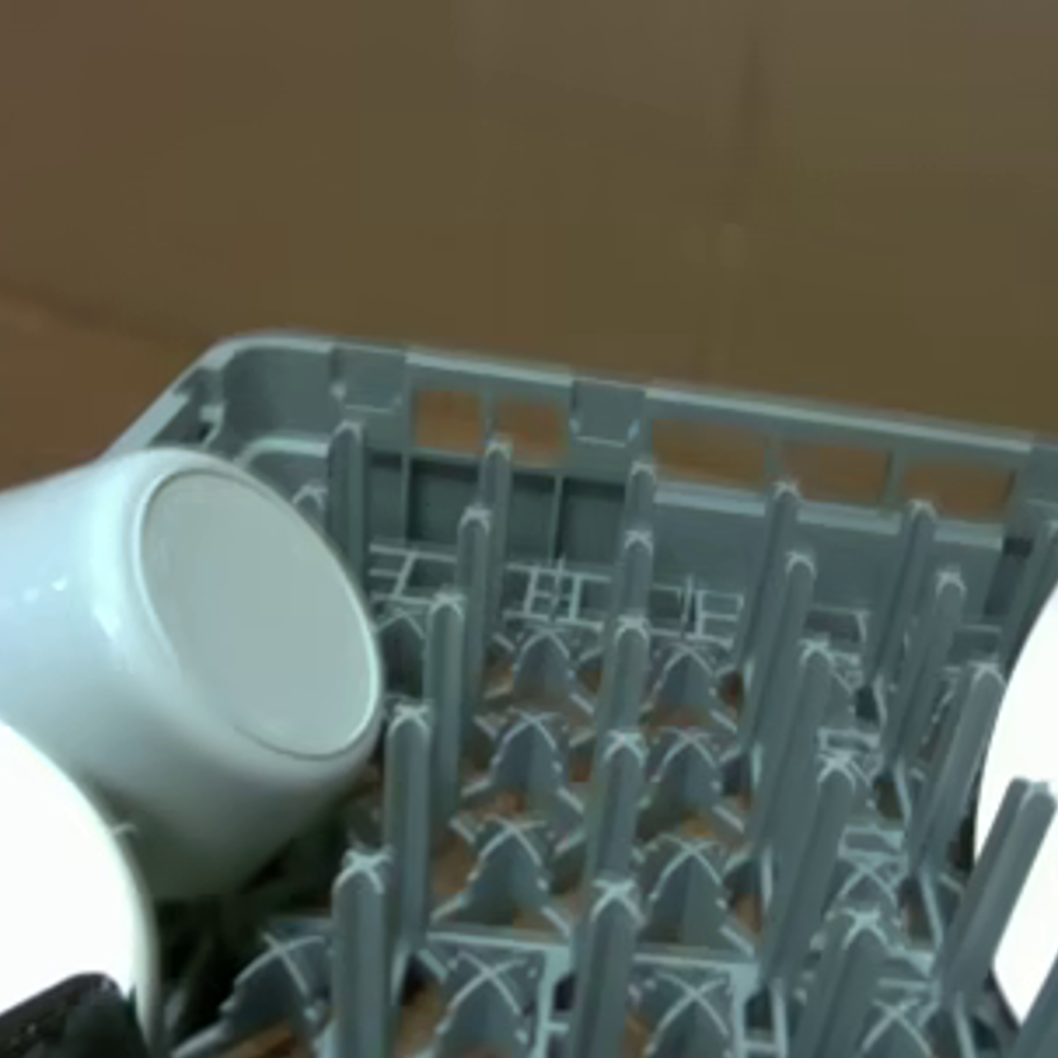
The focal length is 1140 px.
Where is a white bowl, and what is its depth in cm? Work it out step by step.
Position in the image: (141, 612)
Opposite edges: (5, 494), (331, 800)
Span in pixels = sqrt((331 - 5)^2 + (800 - 494)^2) = 447 px
Real span ≈ 10.3 cm
Distance = focal length * real span / span in pixels = 1140 * 10.3 / 447 = 26.3 cm
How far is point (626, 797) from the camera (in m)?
0.35
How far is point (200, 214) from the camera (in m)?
0.66
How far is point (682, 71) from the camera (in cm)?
54.8
